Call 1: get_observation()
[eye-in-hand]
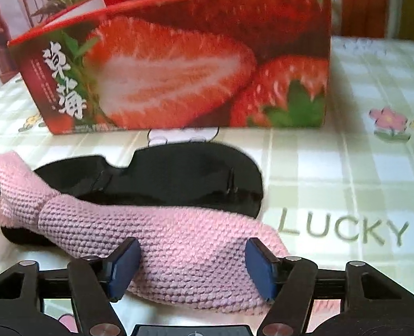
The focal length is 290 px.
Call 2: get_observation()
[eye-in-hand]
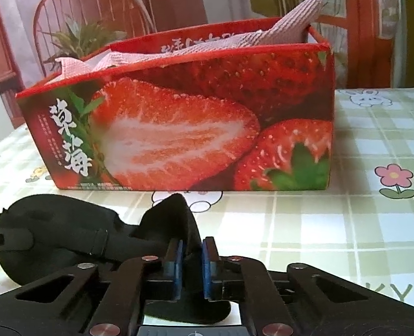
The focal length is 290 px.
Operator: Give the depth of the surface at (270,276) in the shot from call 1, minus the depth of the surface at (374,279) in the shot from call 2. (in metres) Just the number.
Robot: -0.08
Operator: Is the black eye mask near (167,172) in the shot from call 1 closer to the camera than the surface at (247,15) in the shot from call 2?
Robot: yes
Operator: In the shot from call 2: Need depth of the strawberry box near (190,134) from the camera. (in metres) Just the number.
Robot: 0.25
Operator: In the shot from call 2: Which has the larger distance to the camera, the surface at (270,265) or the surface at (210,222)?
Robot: surface at (210,222)
